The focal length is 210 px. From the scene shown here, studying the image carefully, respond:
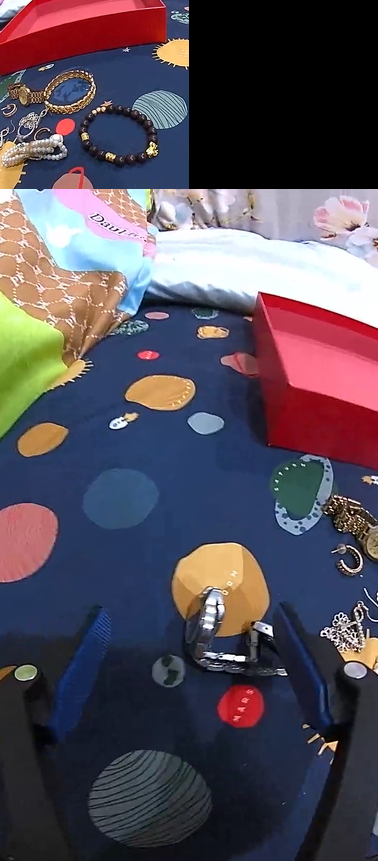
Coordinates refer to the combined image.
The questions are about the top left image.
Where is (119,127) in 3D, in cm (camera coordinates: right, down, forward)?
(2.1, 2.8, 17.9)

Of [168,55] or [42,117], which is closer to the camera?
[42,117]

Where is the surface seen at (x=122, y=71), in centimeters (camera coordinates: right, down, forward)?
(3.1, -2.6, 23.6)

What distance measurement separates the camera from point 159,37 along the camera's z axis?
259mm

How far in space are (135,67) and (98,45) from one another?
0.062 m

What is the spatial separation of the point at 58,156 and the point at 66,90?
0.086 meters

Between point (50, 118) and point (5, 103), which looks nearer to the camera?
point (50, 118)

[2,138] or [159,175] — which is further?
[2,138]

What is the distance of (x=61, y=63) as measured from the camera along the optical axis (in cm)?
27.7

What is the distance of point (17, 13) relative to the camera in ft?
1.646

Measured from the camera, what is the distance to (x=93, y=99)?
21.3cm

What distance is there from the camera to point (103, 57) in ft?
0.865

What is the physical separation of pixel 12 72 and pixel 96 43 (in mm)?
128

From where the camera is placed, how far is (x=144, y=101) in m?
0.195

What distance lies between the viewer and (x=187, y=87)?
0.645 ft

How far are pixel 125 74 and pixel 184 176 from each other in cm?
12.9

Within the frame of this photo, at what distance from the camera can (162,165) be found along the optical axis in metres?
0.143
